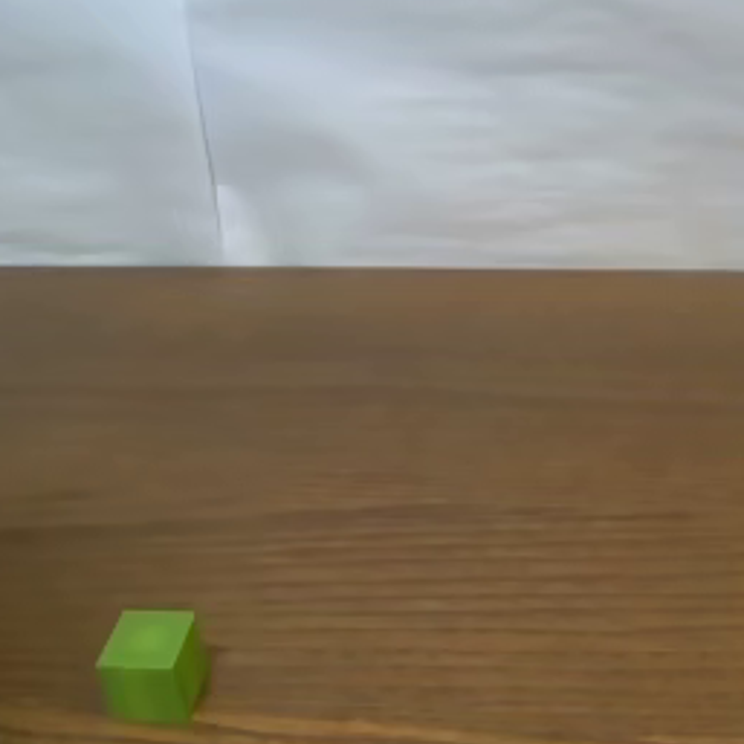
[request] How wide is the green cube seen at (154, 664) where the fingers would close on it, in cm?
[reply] 3.6 cm.
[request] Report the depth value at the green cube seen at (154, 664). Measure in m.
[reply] 0.309 m.
